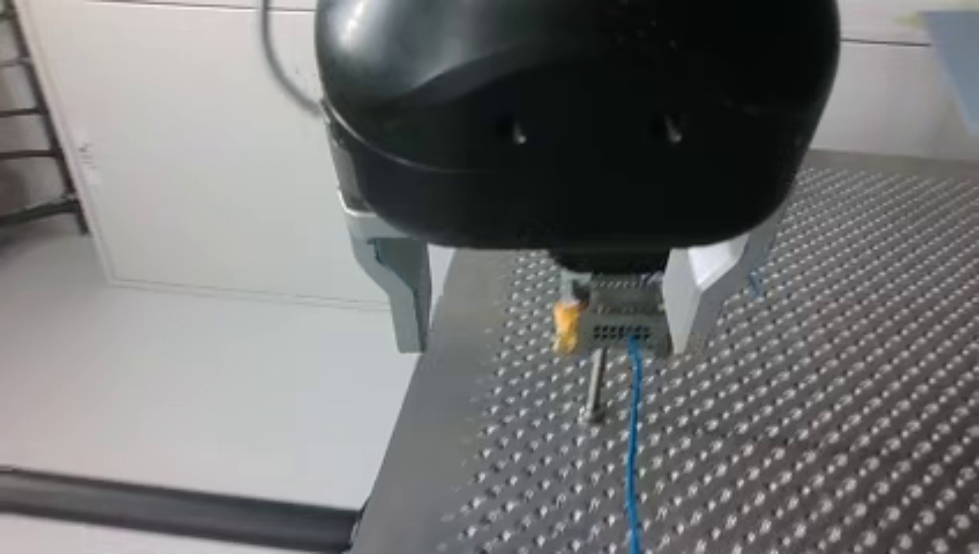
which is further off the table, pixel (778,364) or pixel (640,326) pixel (640,326)
